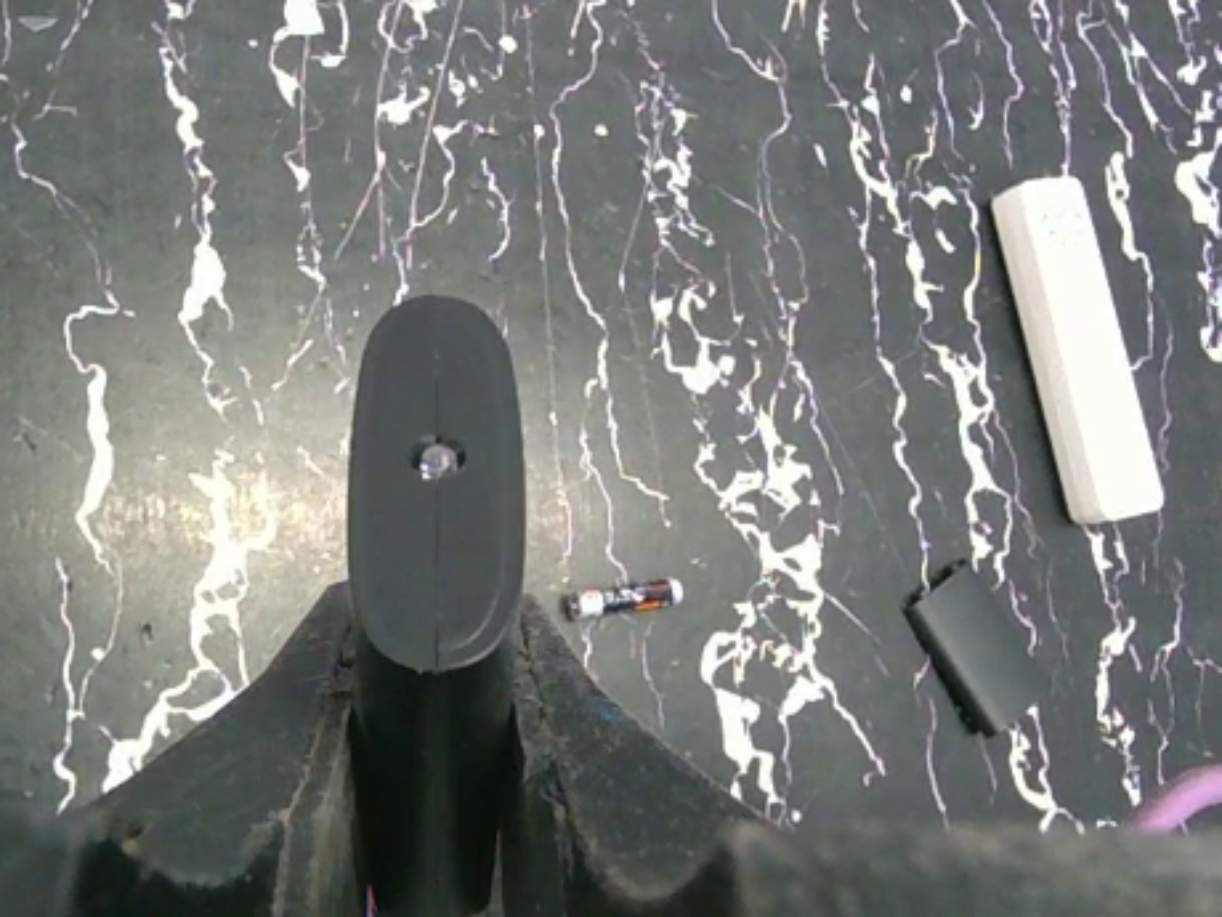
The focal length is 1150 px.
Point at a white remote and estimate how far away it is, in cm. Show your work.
Position in the image: (1098, 426)
Endpoints: (1032, 183), (1121, 520)
Apparent size = √((1121 - 1032)² + (520 - 183)²) = 349 px
Physical size ≈ 14.9 cm
Depth = focal length × physical size / apparent size = 1150 × 14.9 / 349 = 49.1 cm
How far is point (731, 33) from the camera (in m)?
0.478
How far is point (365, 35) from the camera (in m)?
0.424
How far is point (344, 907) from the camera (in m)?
0.097
